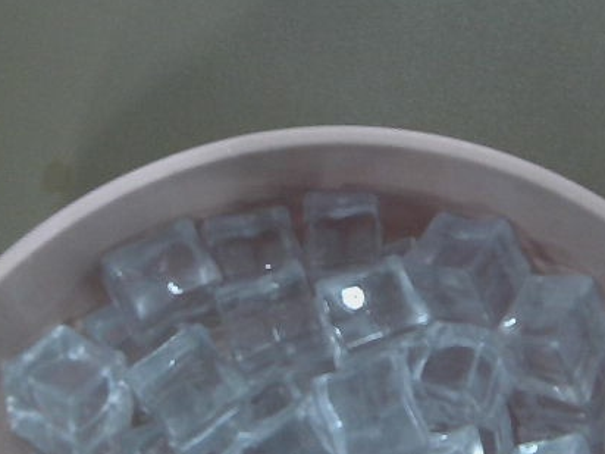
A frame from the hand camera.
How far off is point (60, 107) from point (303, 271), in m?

0.112 m

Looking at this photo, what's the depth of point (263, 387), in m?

0.177 m

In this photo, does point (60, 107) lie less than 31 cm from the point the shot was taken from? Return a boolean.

true

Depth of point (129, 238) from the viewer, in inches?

6.7 in

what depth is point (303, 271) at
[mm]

180 mm

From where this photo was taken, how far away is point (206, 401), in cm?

17.7 cm

